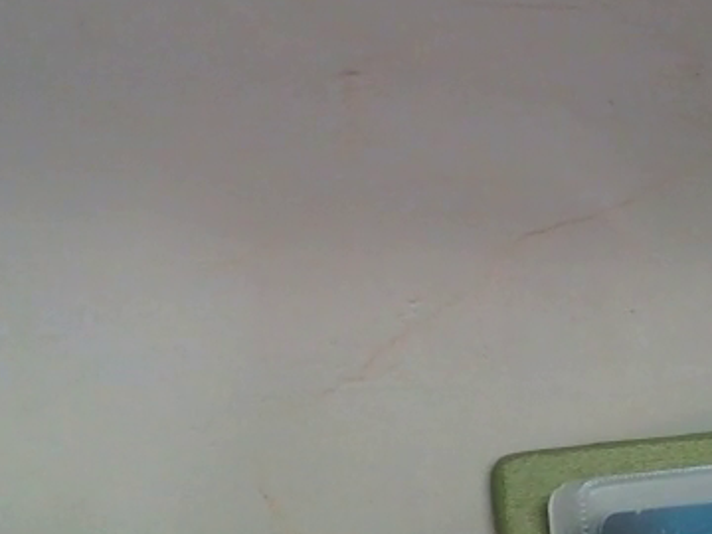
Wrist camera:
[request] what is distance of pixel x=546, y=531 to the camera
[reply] Roughly 132 millimeters.
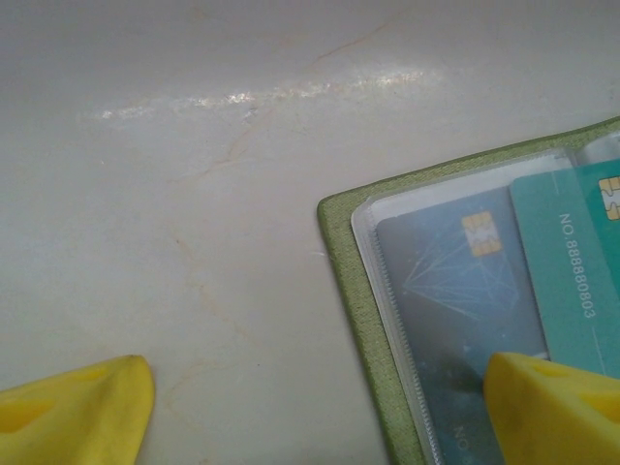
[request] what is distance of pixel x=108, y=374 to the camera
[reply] Roughly 80 millimeters.
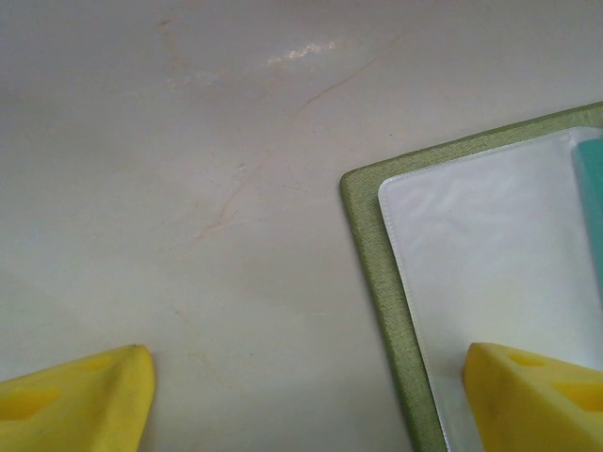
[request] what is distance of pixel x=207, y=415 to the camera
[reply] Roughly 98 millimeters.
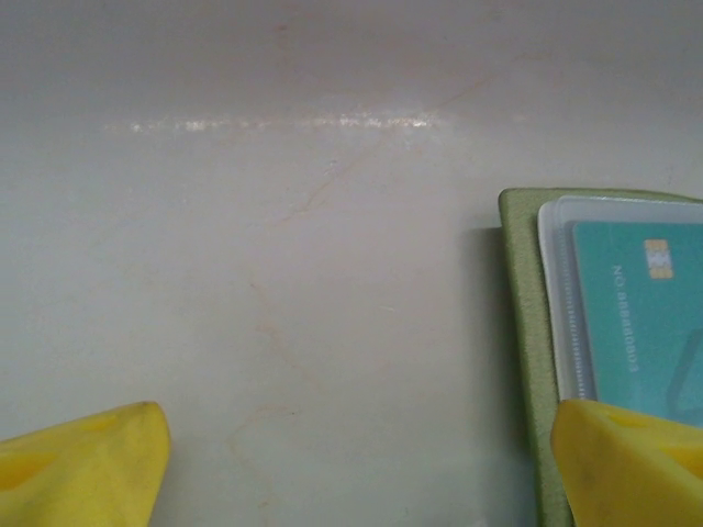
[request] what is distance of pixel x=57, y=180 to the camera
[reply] Roughly 111 millimeters.
